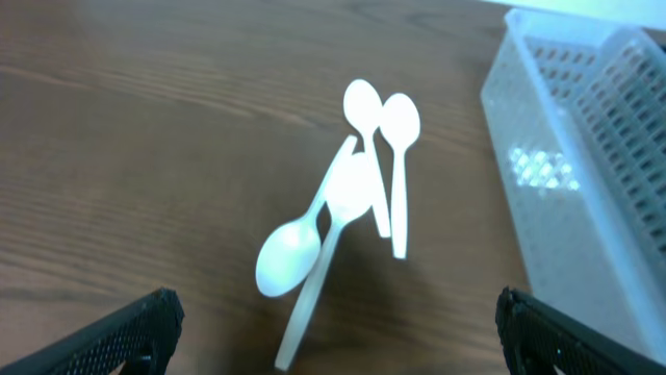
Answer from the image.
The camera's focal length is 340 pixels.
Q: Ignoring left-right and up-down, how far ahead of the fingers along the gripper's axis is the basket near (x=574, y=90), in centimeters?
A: Looks like 29.4 centimeters.
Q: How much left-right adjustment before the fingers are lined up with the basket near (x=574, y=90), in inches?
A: Roughly 10.0 inches to the right.
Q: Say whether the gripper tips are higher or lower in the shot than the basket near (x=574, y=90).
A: In the shot, the gripper tips appear lower than the basket near (x=574, y=90).
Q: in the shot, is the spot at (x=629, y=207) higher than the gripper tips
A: Yes.
